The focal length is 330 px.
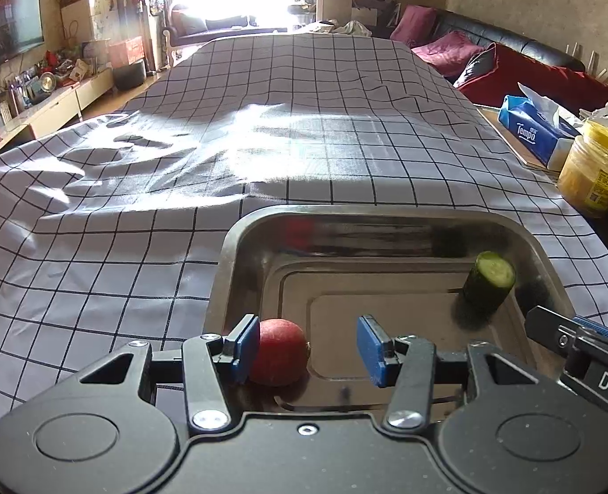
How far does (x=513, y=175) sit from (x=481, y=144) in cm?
8.5

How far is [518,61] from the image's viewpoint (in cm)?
61.4

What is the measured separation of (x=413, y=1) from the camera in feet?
9.427

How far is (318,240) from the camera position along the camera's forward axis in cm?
24.9

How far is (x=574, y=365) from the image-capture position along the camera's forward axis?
10.1cm

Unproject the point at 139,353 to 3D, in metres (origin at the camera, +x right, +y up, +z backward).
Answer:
(-0.048, -0.031, -0.084)

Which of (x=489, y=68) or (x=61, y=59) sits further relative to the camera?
(x=61, y=59)

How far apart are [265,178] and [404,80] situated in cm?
38.1

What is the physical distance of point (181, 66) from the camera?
21.73 inches

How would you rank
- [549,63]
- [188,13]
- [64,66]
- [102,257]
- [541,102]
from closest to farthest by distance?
[102,257]
[541,102]
[549,63]
[64,66]
[188,13]

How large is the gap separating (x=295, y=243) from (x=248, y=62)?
0.470 metres

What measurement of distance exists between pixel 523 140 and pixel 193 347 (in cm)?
54.1

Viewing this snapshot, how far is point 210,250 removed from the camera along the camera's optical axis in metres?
0.261

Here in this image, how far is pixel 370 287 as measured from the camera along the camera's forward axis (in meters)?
0.236

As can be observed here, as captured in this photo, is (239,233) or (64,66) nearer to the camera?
(239,233)

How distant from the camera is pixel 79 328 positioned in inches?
8.00

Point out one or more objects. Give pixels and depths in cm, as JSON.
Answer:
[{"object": "steel tray", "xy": [395, 217], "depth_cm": 24.6}, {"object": "checked tablecloth", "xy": [261, 132], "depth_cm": 38.0}, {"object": "red fruit", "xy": [279, 350], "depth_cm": 16.7}]

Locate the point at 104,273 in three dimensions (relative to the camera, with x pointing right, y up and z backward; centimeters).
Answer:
(-16.9, -2.3, -24.3)
